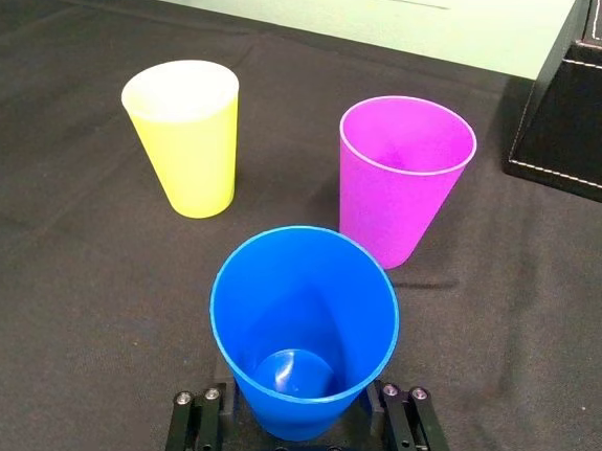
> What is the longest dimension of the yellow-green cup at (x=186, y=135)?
93mm
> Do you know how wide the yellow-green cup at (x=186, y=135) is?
57mm
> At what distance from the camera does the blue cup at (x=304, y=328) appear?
184mm
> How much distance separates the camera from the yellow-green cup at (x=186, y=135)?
212mm
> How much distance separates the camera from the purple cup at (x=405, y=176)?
176mm
